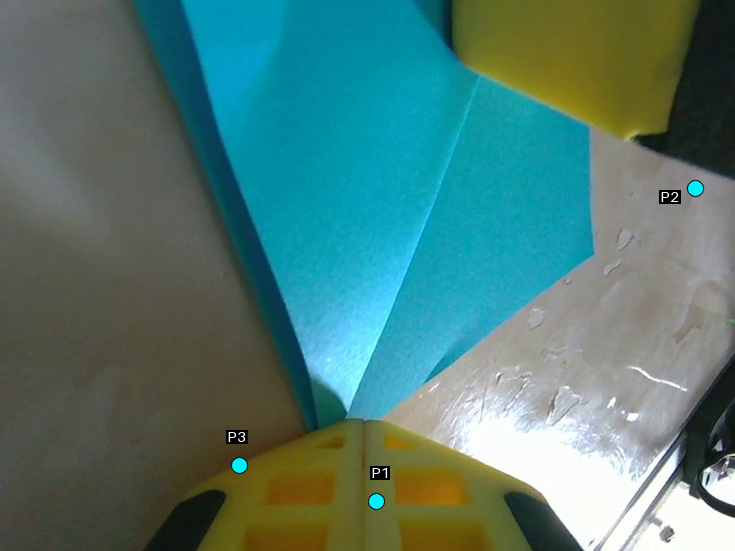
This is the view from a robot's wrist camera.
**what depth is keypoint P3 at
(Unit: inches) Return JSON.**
{"estimate_in": 2.9}

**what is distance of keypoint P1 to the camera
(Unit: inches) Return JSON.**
{"estimate_in": 2.5}

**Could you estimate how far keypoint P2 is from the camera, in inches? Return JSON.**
{"estimate_in": 6.6}

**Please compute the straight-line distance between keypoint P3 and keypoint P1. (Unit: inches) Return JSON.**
{"estimate_in": 1.0}

